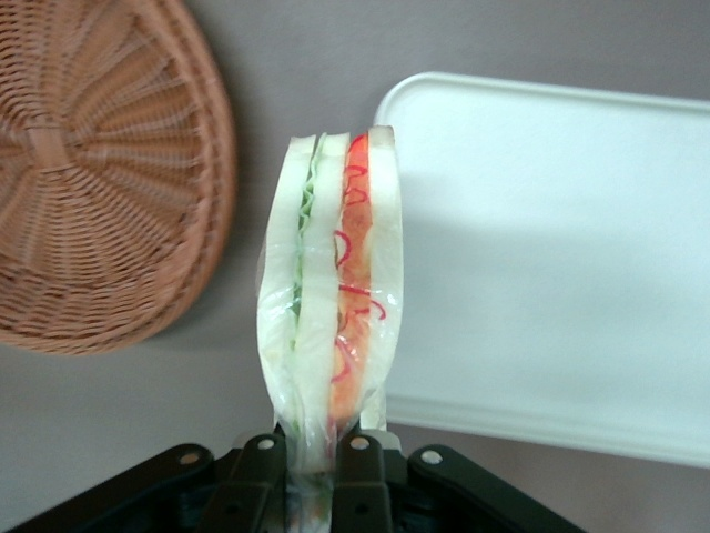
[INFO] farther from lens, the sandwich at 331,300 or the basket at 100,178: The basket.
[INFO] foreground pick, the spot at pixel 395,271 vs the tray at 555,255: The spot at pixel 395,271.
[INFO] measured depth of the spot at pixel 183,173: 30 cm.
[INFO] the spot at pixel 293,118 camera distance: 30 cm.
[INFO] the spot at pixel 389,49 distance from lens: 28 cm.
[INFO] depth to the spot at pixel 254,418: 38 cm.
